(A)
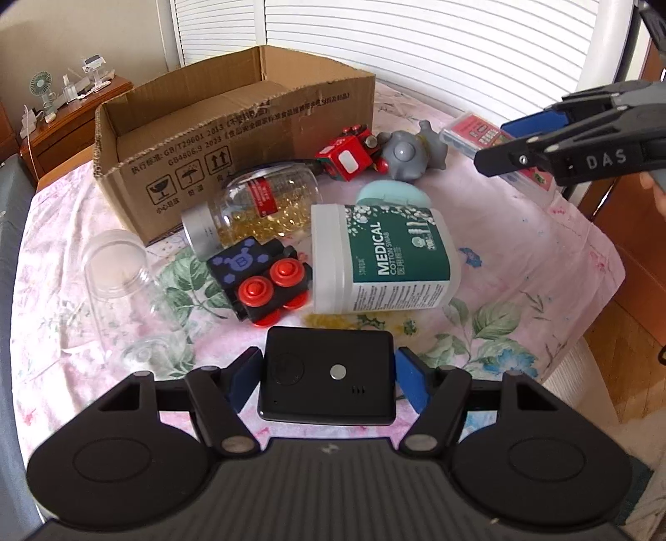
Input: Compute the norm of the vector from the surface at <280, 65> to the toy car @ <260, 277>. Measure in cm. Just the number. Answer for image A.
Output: 34.7
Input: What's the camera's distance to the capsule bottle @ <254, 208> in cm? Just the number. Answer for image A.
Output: 18.8
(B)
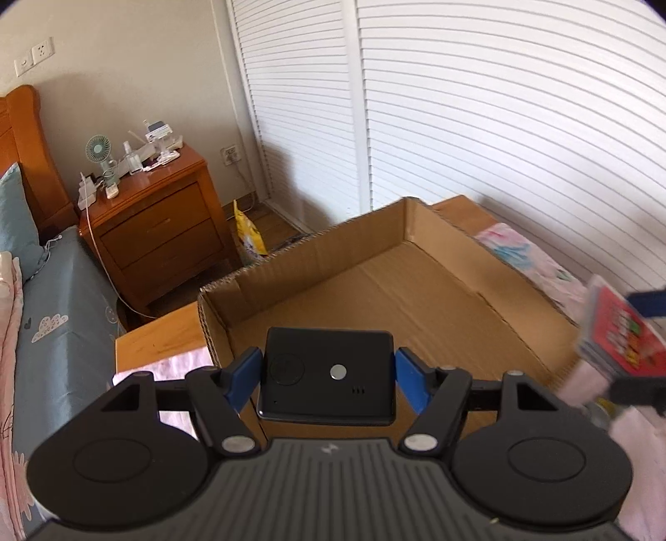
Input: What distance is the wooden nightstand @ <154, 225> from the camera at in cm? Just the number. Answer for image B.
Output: 88.2
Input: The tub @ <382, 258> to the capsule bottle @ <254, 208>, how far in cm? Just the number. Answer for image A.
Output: 8.7
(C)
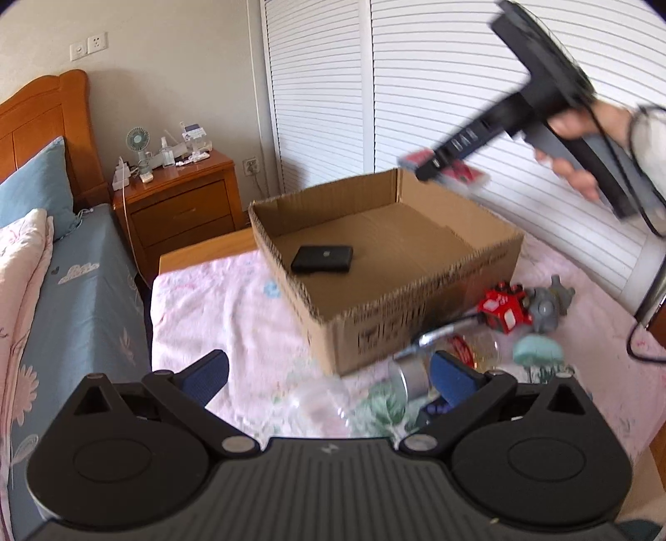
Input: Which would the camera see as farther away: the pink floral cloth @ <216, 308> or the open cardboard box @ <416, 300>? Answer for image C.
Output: pink floral cloth
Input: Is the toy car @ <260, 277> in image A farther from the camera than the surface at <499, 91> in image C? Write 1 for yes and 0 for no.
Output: 0
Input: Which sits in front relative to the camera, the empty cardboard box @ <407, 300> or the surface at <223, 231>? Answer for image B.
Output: empty cardboard box @ <407, 300>
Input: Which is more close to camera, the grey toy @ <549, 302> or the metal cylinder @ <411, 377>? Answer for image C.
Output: metal cylinder
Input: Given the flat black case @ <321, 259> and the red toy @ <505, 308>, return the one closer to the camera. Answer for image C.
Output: red toy
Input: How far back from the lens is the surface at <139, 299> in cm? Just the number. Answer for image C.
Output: 87.5
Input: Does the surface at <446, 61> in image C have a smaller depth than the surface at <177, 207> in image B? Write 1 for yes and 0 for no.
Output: 1
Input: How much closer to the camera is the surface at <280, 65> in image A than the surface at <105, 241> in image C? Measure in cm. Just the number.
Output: 37.0
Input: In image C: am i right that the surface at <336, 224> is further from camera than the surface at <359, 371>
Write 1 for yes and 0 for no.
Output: 1
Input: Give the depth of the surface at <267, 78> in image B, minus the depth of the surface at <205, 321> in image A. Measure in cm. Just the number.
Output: 75.1
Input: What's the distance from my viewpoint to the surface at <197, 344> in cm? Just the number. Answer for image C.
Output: 30.4
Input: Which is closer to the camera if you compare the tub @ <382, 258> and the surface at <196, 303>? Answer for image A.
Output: tub @ <382, 258>
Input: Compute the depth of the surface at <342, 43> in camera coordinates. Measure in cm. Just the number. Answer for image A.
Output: 51.9
